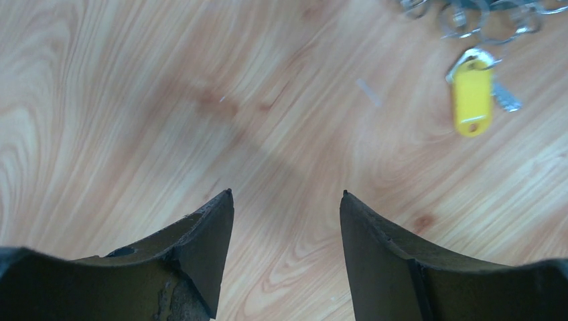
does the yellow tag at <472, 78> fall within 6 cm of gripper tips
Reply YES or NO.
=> NO.
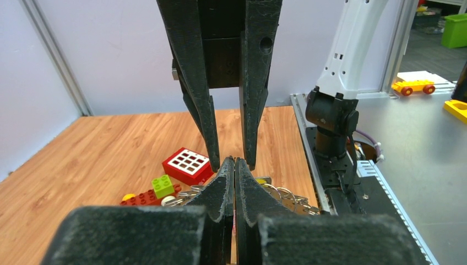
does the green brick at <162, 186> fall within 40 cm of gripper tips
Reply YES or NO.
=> YES.
